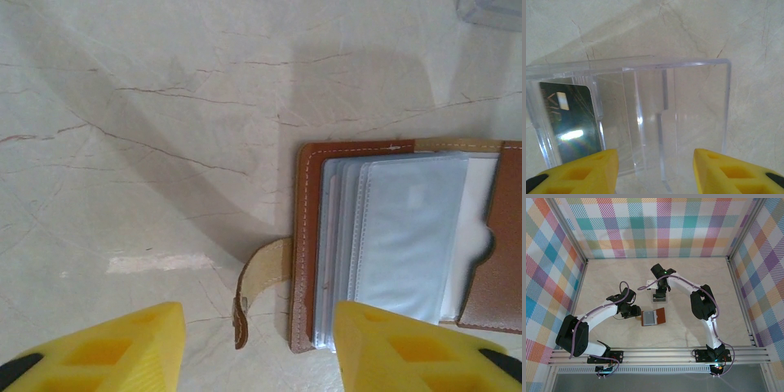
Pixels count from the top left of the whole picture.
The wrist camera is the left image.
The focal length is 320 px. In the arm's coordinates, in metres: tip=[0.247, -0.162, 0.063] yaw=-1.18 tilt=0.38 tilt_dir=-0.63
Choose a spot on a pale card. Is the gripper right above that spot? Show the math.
Pale card: at (473, 215)
Going straight down, the gripper lands at: (222, 252)
Offset right in the picture ≈ 0.125 m
Offset up in the picture ≈ 0.008 m
Picture right, in the arm's axes = (cos(yaw), sin(yaw)) = (cos(-1.18), sin(-1.18)) = (0.381, -0.925)
Picture up, in the arm's axes = (-sin(yaw), cos(yaw)) = (0.925, 0.381)
Move = offset right * picture right + offset up * picture up = 0.125 * (0.381, -0.925) + 0.008 * (0.925, 0.381) = (0.055, -0.113) m
Target = tip + move = (0.247, -0.162) + (0.055, -0.113) = (0.302, -0.275) m
Distance to move = sqrt(0.055^2 + (-0.113)^2) = 0.126 m
Lined up (within 0.02 m)? 0.126 >= 0.02, so no
